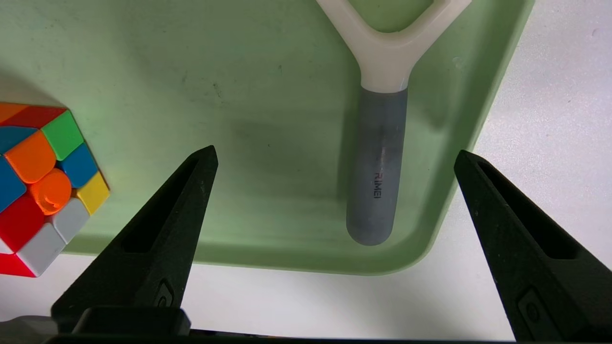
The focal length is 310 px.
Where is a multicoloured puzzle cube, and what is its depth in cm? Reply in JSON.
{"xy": [54, 189], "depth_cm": 13.9}
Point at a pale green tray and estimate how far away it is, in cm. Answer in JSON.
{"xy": [181, 75], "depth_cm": 13.1}
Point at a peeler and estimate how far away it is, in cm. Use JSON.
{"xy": [387, 53], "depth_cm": 10.8}
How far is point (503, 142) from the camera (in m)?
0.14
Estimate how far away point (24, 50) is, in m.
0.13
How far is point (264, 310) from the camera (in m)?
0.26
